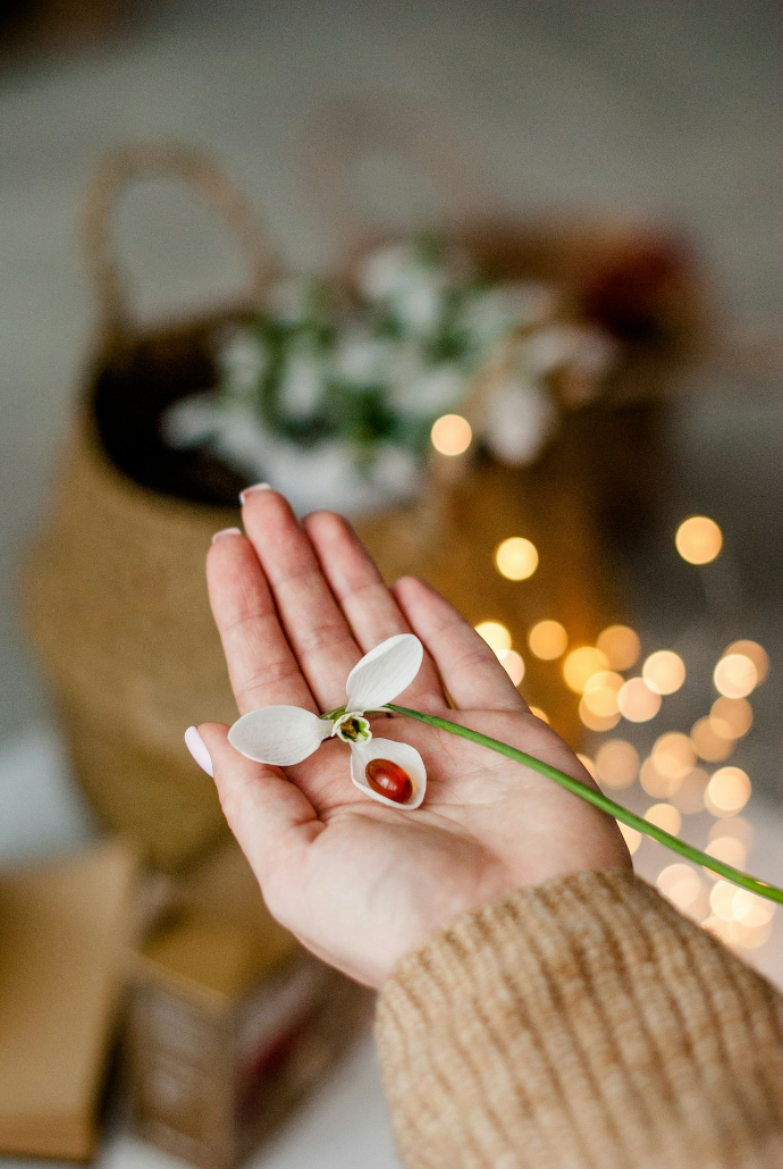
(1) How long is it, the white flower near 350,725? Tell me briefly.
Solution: Estimated 2.5 in.
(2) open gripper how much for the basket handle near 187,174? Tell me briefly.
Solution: Roughly 4.1 in.
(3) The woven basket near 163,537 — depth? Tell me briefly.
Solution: Somewhere near 28.1 in.
